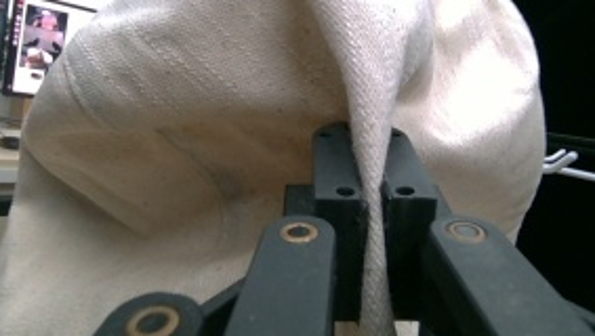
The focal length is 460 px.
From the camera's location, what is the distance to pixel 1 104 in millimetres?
1854

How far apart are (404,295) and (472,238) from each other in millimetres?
21

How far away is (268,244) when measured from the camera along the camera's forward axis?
71 millimetres

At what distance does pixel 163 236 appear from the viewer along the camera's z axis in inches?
5.62

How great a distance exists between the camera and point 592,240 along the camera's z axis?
3.644 feet

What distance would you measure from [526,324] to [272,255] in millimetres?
34

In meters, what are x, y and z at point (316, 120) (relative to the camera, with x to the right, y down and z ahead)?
(0.005, -0.012, 0.117)

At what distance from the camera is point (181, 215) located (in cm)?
14.2

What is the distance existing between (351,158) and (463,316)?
4.0 cm

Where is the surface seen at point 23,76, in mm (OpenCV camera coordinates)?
(-984, -331, 1640)

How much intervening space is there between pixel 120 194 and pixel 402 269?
0.09 meters

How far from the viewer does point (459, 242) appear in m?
0.07

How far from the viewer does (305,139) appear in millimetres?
124

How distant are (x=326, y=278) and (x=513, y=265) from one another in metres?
0.03

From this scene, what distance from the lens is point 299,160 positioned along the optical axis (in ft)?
0.43

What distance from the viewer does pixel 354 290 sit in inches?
3.39

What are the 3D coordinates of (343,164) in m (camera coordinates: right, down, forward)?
(0.009, -0.001, 0.091)

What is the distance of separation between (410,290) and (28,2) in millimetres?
1906
